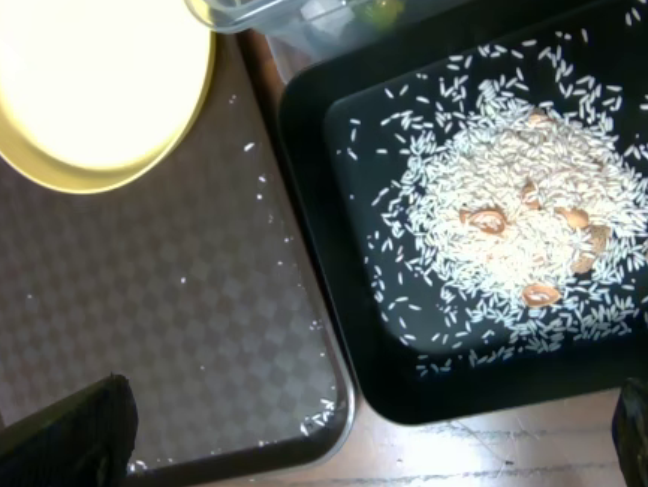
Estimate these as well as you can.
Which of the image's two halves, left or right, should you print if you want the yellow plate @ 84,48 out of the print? right
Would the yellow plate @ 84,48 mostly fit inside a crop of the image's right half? no
